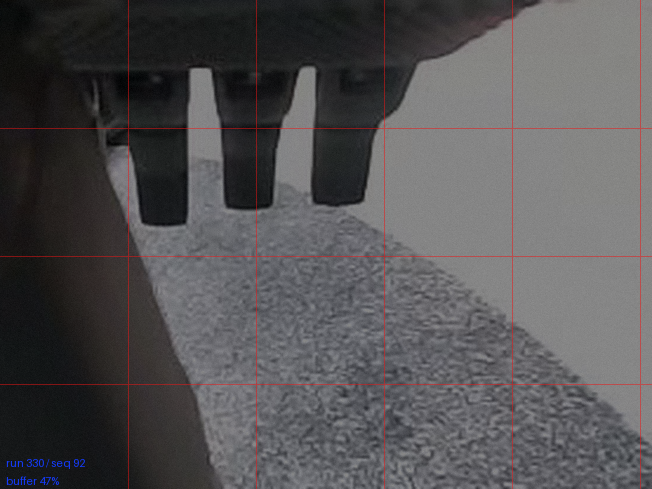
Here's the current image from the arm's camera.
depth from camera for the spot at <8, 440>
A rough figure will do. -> Roughly 60 mm from the viewpoint.
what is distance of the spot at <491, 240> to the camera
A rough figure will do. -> The depth is 594 mm.
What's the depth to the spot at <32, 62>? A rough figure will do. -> The camera is 58 mm from the spot at <32, 62>.
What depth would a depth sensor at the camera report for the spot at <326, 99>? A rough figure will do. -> That's 118 mm.
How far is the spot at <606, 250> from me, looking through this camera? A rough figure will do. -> 550 mm, roughly.
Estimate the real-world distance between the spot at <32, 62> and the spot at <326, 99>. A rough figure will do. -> ~65 mm
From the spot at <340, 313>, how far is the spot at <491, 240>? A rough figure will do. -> Just about 129 mm.
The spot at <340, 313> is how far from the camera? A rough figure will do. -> Close to 590 mm.
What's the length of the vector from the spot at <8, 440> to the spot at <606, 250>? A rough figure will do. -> Roughly 537 mm in a straight line.
